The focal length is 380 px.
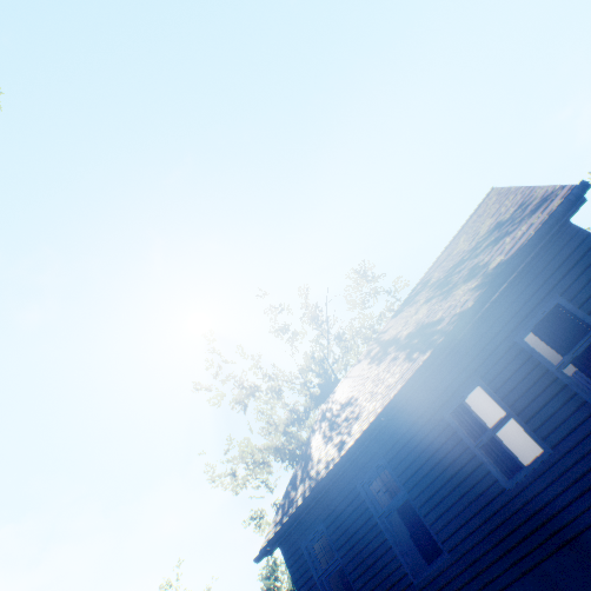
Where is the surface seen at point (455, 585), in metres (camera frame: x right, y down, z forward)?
(2.89, 5.20, 6.70)

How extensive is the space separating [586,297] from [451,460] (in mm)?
3769

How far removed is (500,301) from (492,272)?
0.59 meters

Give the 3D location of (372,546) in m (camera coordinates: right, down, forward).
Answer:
(1.68, 5.36, 8.05)

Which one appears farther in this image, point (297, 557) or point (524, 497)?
point (297, 557)

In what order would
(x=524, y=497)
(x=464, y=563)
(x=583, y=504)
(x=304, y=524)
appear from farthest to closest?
(x=304, y=524), (x=464, y=563), (x=524, y=497), (x=583, y=504)

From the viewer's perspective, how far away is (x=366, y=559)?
26.6ft

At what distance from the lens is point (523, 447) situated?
1026 centimetres

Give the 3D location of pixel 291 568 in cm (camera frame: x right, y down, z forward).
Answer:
(-6, 692, 968)

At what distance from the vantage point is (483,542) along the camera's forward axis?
21.2 ft

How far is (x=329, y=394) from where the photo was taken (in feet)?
56.0

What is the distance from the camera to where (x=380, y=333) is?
1453cm

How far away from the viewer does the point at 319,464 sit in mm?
10167

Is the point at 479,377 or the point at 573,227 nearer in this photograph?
the point at 573,227

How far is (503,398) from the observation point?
21.6 ft

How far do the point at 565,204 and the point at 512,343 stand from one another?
2.49 meters

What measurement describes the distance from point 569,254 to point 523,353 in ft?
6.04

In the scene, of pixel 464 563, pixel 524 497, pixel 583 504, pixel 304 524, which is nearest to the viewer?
pixel 583 504

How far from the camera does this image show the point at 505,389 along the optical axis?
21.5 feet

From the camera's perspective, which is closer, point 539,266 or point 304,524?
point 539,266

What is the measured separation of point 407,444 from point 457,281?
395 cm

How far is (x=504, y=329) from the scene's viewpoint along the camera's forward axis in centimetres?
672

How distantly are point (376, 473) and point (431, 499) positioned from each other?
1.68m
